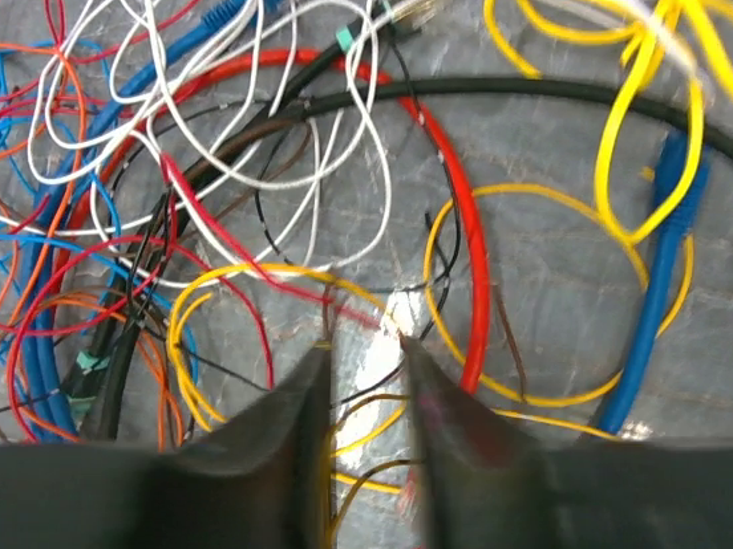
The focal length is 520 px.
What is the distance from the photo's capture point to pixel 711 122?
0.535 feet

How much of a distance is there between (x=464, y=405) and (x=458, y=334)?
92mm

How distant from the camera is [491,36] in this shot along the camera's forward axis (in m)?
0.189

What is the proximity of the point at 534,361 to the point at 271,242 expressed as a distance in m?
0.111

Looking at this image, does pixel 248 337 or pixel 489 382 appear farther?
pixel 248 337

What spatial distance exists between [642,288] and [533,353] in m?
0.041

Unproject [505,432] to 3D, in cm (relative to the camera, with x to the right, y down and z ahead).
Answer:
(2.2, 2.5, 8.1)

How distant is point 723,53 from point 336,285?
146mm

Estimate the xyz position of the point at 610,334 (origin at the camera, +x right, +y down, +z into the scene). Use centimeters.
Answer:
(8.0, 2.0, 16.8)

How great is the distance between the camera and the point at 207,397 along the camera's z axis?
0.713 ft

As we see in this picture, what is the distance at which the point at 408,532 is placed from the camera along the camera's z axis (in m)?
0.186

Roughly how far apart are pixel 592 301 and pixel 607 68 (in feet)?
0.261

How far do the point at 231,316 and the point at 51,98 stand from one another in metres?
0.140

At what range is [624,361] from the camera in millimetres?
166

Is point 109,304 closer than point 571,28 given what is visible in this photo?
No

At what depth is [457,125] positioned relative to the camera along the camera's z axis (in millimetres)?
191

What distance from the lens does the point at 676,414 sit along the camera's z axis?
16.0 centimetres

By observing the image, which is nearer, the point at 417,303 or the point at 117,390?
the point at 417,303

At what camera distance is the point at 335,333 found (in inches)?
7.91

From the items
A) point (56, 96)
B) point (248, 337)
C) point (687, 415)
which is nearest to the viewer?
point (687, 415)

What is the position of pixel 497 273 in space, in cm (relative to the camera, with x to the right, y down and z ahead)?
(4.6, 0.0, 18.2)

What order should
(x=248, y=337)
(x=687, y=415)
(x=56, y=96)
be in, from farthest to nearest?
(x=56, y=96) > (x=248, y=337) > (x=687, y=415)

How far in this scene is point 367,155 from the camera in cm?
20.1
